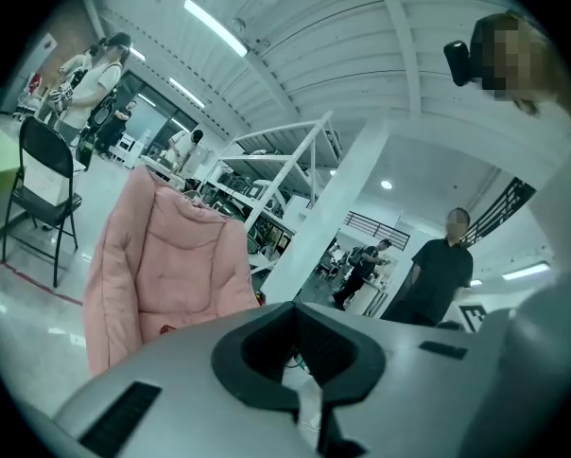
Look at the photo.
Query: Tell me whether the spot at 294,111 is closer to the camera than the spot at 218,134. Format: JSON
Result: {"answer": true}
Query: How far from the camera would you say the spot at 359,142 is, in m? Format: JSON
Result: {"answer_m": 1.26}
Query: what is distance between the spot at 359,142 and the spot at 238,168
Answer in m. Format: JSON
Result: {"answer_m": 1.74}
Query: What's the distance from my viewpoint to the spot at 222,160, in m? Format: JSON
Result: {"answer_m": 2.19}
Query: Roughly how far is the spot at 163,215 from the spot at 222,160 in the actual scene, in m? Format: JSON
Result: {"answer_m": 2.11}
